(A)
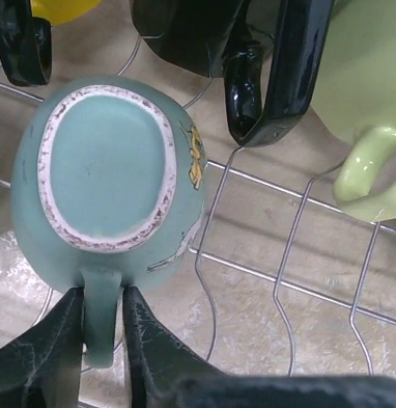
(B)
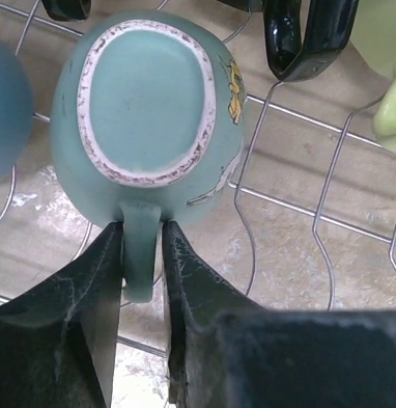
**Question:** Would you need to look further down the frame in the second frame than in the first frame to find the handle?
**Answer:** no

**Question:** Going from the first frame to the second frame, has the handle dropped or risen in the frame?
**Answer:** risen

